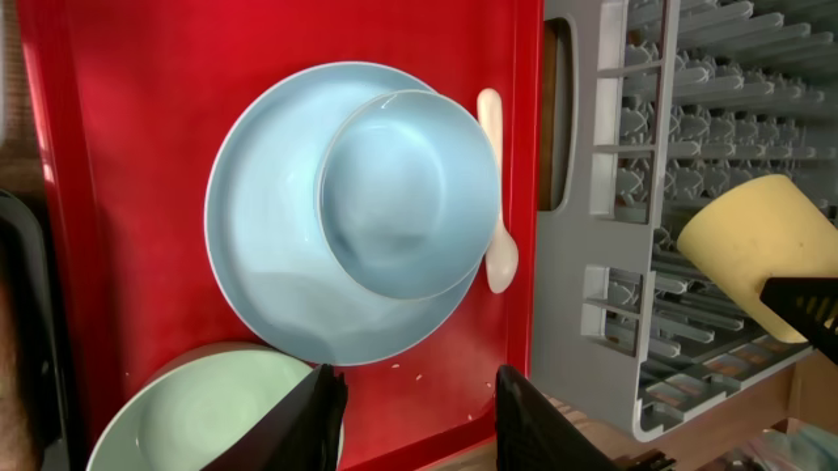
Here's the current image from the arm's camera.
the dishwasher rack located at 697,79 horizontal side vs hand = right
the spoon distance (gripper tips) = 249 mm
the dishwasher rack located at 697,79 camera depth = 297 mm
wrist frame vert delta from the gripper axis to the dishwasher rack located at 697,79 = 42 mm up
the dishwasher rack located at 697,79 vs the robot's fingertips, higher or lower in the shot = higher
